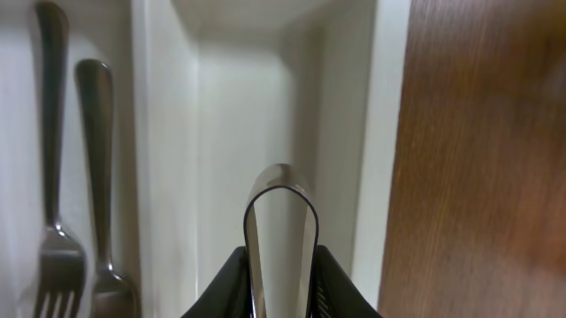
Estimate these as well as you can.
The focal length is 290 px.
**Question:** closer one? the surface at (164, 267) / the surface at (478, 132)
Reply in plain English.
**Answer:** Should be the surface at (164, 267).

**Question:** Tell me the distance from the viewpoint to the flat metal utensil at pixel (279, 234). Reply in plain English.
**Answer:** Roughly 18.1 centimetres.

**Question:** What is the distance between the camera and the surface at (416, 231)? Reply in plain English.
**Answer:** Depth: 19.7 centimetres.

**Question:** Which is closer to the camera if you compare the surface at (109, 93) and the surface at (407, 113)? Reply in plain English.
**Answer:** Going with the surface at (109, 93).

